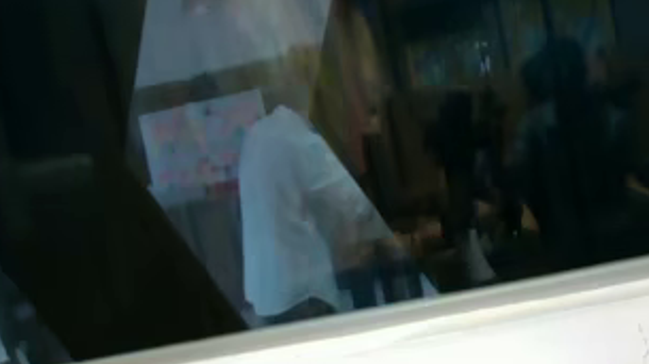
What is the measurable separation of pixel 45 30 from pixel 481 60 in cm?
44.7

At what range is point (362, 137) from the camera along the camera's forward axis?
70.1 centimetres

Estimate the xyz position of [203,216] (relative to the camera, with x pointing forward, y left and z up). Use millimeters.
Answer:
(745, 124, -36)

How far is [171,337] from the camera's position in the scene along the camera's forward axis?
2.523ft

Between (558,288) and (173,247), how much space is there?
0.403 m

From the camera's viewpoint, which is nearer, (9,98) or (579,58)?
(579,58)

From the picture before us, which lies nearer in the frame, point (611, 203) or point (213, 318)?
point (611, 203)

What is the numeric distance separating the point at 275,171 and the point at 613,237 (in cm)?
35.0

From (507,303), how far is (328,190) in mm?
215

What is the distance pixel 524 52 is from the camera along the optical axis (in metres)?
0.659

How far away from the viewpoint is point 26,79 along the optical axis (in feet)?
2.507

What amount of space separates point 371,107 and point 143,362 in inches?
14.50

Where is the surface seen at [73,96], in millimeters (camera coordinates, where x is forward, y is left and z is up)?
(757, 257, 88)

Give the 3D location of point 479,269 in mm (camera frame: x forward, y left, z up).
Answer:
(694, -160, -89)

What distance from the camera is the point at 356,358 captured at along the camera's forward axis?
70.3 centimetres

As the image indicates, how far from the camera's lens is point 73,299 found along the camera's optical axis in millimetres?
786

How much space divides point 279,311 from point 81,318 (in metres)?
0.220

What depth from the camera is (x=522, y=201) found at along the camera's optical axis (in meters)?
0.677

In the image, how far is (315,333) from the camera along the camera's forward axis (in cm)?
72.5

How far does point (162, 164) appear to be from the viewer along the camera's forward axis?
2.449ft
